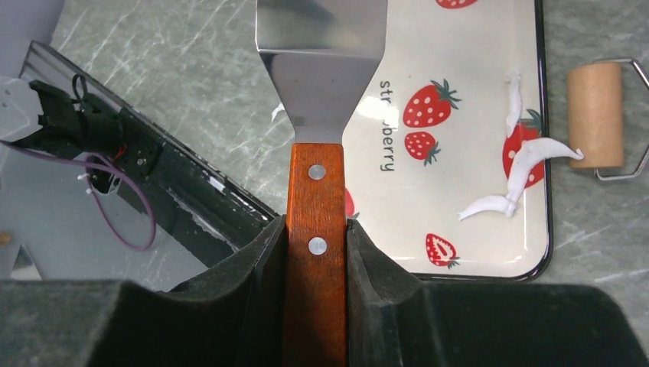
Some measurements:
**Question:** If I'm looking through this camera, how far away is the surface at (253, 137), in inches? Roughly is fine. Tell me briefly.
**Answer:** The camera is separated from the surface at (253, 137) by 18 inches.

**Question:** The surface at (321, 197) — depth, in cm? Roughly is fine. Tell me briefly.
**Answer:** The surface at (321, 197) lies at roughly 13 centimetres from the camera.

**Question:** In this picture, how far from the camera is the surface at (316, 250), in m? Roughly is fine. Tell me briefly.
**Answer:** From where the picture was taken, the surface at (316, 250) is about 0.12 metres away.

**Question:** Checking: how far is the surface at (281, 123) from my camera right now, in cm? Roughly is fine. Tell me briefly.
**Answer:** In this image, the depth of the surface at (281, 123) is roughly 45 centimetres.

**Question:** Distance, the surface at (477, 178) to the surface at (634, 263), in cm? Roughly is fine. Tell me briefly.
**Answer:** Going straight from the surface at (477, 178) to the surface at (634, 263) covers 16 centimetres.

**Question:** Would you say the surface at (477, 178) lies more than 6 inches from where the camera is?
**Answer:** yes

